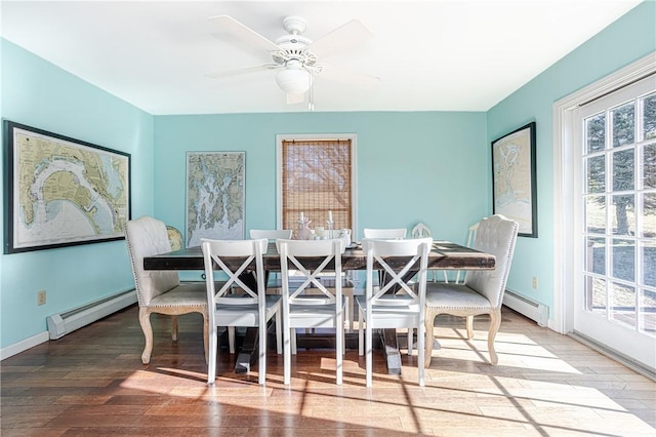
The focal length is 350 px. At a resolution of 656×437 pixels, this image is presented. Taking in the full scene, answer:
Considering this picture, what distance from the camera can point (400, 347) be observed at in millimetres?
2842

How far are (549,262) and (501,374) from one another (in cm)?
148

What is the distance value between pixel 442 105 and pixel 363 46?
2000 mm

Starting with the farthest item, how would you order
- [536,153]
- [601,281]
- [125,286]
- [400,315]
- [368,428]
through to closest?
[125,286] > [536,153] > [601,281] > [400,315] > [368,428]

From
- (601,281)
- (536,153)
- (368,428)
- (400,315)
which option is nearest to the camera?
(368,428)

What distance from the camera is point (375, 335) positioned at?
284 centimetres

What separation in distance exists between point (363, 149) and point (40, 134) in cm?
342

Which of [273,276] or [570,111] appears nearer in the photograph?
[570,111]

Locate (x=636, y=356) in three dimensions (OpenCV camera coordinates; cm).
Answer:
(211, 94, 242)

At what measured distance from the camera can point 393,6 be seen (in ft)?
7.60

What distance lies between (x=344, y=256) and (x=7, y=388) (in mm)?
2251

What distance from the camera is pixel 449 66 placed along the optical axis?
3.27 meters

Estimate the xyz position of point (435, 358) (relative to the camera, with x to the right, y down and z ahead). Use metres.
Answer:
(0.79, 1.03, 2.60)

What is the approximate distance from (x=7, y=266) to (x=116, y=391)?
1463mm

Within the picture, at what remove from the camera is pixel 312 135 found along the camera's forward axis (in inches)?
188

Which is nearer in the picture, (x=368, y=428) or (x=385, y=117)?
(x=368, y=428)

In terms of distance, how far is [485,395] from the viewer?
208 centimetres

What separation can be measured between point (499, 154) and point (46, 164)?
4.73 m

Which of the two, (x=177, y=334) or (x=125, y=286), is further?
(x=125, y=286)

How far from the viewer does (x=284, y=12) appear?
93.4 inches

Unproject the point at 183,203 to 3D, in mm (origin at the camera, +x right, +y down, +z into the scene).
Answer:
(-1967, -203, 4836)

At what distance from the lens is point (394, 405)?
6.49ft

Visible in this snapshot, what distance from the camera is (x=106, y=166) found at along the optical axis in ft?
12.7
